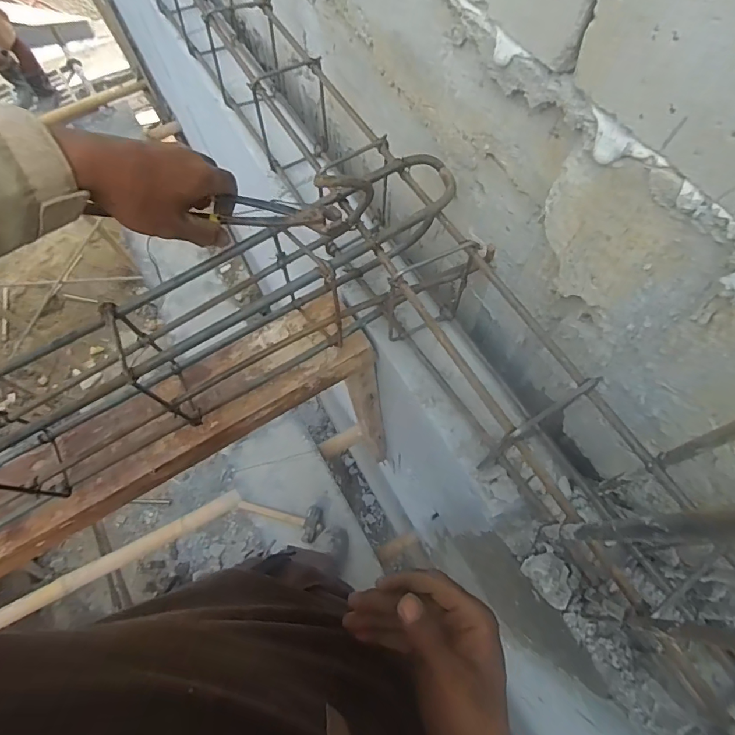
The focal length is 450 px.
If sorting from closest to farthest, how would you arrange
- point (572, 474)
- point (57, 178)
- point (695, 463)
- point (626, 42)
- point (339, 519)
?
point (626, 42), point (57, 178), point (695, 463), point (572, 474), point (339, 519)

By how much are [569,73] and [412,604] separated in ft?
1.306

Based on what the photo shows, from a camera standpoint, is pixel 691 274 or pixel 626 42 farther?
pixel 691 274

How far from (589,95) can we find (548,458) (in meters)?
0.341

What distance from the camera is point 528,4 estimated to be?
304 millimetres

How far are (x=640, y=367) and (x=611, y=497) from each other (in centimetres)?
18.3

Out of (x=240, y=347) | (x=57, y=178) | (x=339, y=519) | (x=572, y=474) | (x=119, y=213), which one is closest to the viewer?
(x=57, y=178)

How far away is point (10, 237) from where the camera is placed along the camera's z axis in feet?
0.969

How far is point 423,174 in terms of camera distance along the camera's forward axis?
54.7 centimetres

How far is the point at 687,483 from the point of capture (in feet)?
1.249

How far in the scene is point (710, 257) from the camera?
0.914 ft

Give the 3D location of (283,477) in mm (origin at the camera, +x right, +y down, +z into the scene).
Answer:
(-296, 389, 1602)

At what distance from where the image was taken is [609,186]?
31.7cm

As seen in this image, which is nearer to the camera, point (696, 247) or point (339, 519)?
point (696, 247)

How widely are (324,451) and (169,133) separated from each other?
6.293 feet

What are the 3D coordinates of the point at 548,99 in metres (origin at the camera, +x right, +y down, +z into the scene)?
(0.131, -0.193, 0.329)

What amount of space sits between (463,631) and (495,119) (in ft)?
1.398

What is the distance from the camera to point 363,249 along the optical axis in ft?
1.412

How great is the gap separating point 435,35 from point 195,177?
25.5cm

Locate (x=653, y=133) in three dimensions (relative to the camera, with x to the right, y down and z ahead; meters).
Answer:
(0.171, -0.139, 0.271)

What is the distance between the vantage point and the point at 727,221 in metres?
0.258

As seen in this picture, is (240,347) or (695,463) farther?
(240,347)

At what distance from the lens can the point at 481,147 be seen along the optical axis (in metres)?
0.436
